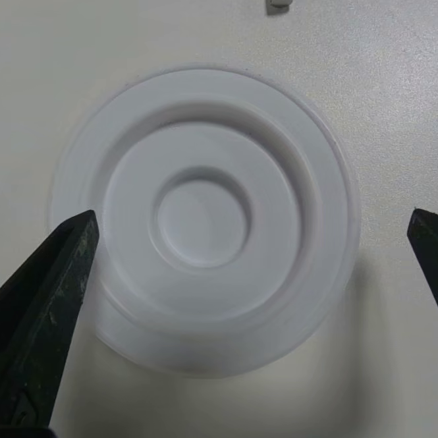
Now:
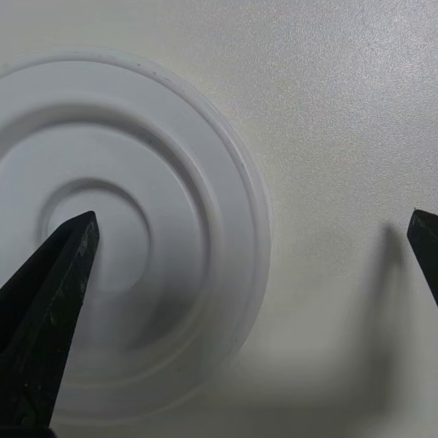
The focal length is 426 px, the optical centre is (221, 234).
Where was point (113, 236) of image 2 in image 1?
[212, 221]
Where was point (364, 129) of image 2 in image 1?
[422, 121]
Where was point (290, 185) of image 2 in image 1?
[361, 172]
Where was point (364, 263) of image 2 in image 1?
hidden
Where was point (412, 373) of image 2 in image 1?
out of view
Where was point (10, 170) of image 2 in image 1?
[131, 165]
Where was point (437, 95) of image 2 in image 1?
out of view
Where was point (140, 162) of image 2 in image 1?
[243, 152]
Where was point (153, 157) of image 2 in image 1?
[254, 146]
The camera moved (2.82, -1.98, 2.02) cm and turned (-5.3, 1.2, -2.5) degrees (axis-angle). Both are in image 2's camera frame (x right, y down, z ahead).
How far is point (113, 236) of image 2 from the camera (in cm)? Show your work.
Same point in image 1: (212, 221)
Lens distortion: small
Without the rotation = (212, 221) rotated by (5.3, -1.2, 2.5) degrees = (204, 181)
Shift in x = 204 − 113 = 91 px
Pixels from centre = 204 − 221 = -17 px
Depth = (focal length × move right − pixels from centre × move ahead) / shift = (426 × 2.82 − (-17) × 2.02) / 91 = (1201.32 − (-34.34)) / 91 = 1235.66 / 91 = 13.6 cm
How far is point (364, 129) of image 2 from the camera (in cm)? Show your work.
Same point in image 1: (422, 121)
Lens distortion: small
Without the rotation = (422, 121) rotated by (5.3, -1.2, 2.5) degrees = (422, 88)
Shift in x = 422 − 364 = 58 px
Pixels from centre = 422 − 221 = 201 px
Depth = (focal length × move right − pixels from centre × move ahead) / shift = (426 × 2.82 − 201 × 2.02) / 58 = (1201.32 − 406.02) / 58 = 795.3 / 58 = 13.7 cm
